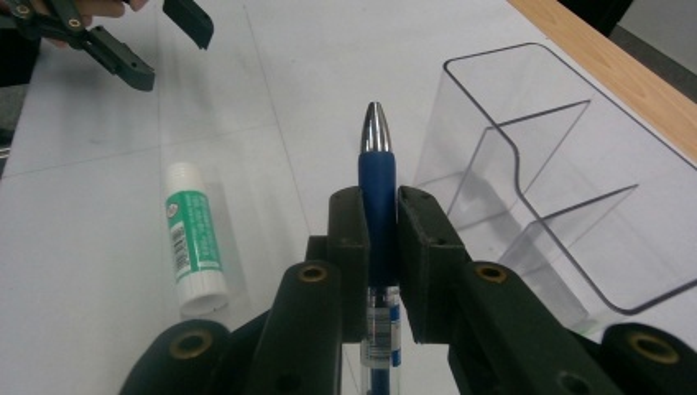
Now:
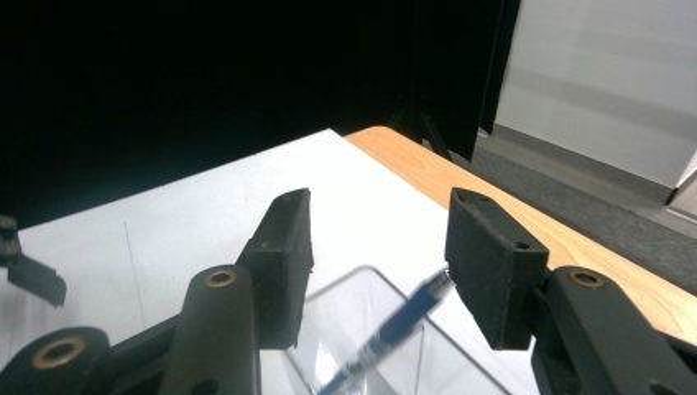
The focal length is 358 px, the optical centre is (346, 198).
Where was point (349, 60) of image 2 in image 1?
out of view
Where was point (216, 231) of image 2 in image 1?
[333, 32]
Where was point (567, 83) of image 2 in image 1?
out of view
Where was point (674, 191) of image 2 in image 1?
out of view
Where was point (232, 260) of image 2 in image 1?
[349, 61]
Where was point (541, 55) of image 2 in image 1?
out of view
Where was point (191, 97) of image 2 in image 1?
out of view
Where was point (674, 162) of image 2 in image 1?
out of view
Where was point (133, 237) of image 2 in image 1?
[254, 22]
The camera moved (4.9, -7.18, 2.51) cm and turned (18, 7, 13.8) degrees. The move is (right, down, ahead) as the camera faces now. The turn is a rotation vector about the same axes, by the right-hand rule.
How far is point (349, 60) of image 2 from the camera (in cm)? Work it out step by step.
In image 1: out of view, so can't triangulate
Depth by eye ≈ 113.6 cm
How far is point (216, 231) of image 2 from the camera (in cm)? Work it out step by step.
In image 1: (333, 32)
Lens distortion: small
Without the rotation = (333, 32) rotated by (-18, -7, -13.8) degrees = (268, 165)
Parallax in y = 165 - 231 = -66 px
Pixels from centre = 165 - 198 = -33 px
Depth = (focal length · move down - pixels from centre · move ahead) / parallax = (358 · (-7.18) - (-33) · 2.51) / (-66) = (-2570.44 - (-82.83)) / (-66) = -2487.61 / (-66) = 37.7 cm
